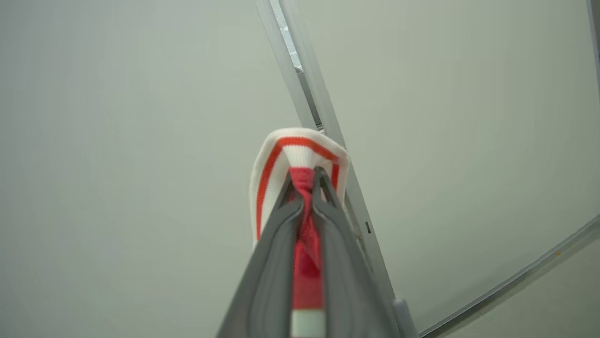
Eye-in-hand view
pixel column 267, row 37 or pixel column 485, row 125 farther away = Pixel column 485, row 125.
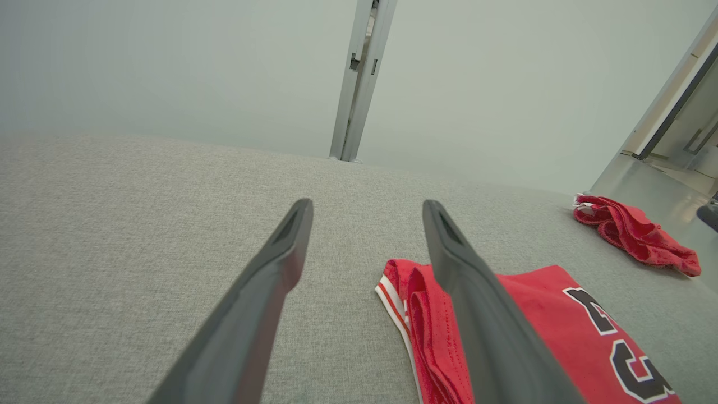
pixel column 439, row 271 or pixel column 138, row 41 farther away = Pixel column 138, row 41.
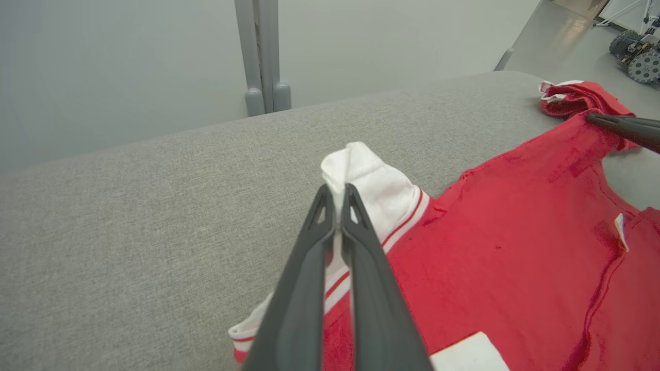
pixel column 307, row 115 or pixel column 267, row 49 farther away = Pixel column 267, row 49.
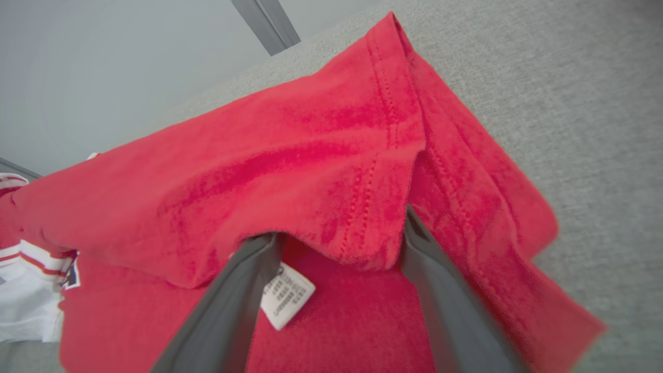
pixel column 115, row 135 or pixel column 491, row 17 farther away = Pixel column 115, row 135.
